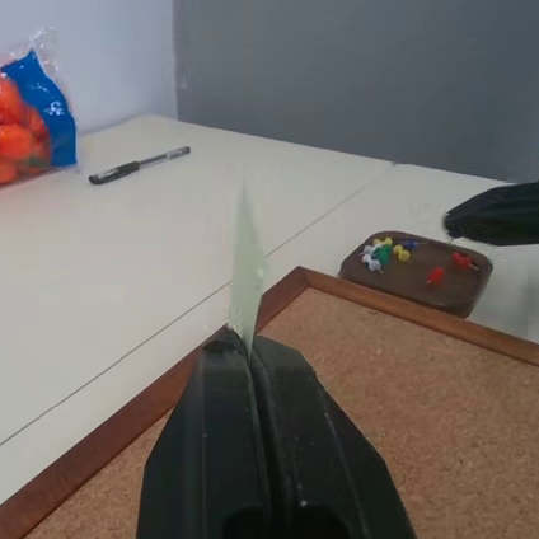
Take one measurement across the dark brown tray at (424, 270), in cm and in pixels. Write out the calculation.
Physical size ≈ 8.6 cm
Endpoints: (356, 248), (482, 289)
Size in pixels = √((482 - 356)² + (289 - 248)²) = 133 px
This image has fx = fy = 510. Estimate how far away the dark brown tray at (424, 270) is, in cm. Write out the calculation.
Distance = focal length × physical size / size in pixels = 510 × 8.6 / 133 = 33.0 cm
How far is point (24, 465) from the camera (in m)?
0.224
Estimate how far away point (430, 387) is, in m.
0.245
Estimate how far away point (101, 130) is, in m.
0.719
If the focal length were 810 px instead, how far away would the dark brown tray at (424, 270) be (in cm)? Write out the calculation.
Distance = focal length × physical size / size in pixels = 810 × 8.6 / 133 = 52.4 cm
